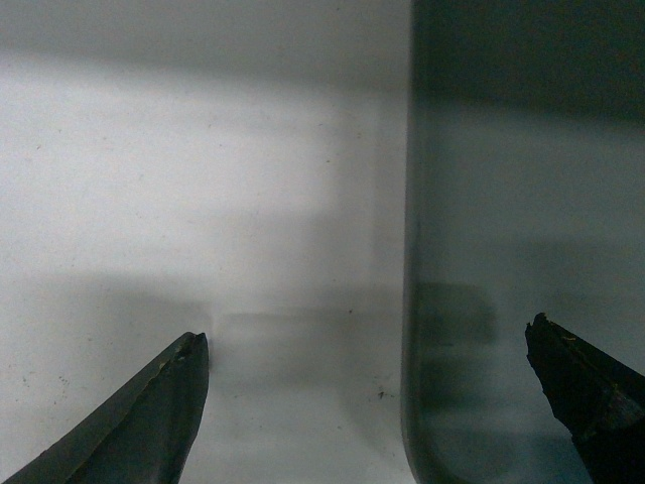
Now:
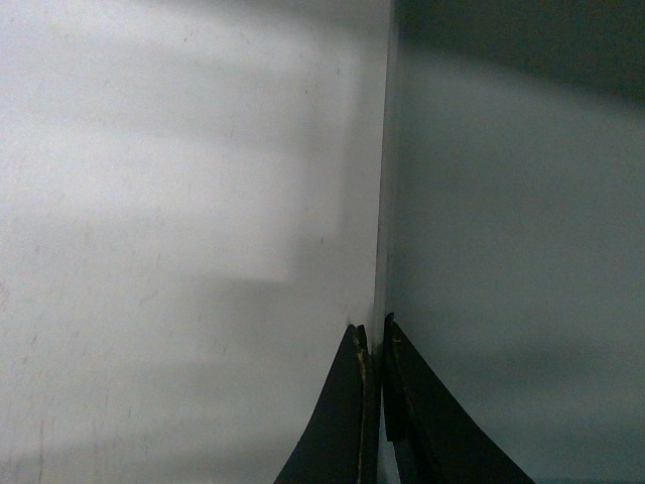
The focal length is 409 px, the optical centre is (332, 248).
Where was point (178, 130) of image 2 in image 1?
[225, 227]
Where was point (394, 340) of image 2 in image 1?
on the gripper
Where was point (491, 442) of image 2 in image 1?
on the gripper
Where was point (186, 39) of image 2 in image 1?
[228, 138]
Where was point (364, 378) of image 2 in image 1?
on the gripper
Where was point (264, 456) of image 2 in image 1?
out of view
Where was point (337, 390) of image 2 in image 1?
on the gripper
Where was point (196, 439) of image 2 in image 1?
out of view
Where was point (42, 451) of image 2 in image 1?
out of view
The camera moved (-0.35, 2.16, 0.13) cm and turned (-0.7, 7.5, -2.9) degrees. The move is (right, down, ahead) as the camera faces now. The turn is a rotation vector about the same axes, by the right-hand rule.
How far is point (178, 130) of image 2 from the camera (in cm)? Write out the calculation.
Match in image 1: (225, 227)
Lens distortion: small
Without the rotation = (225, 227) rotated by (0.7, -7.5, 2.9) degrees = (167, 214)
Parallax in y = 214 - 130 = 84 px
Pixels from centre = 214 - 248 = -34 px
Depth = (focal length * move down - pixels from centre * move ahead) / parallax = (409 * 2.16 - (-34) * 0.13) / 84 = (883.44 - (-4.42)) / 84 = 887.86 / 84 = 10.6 cm
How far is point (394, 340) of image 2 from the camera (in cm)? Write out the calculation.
Match in image 1: it moves with the camera, so can't triangulate
Depth ≈ 8.8 cm
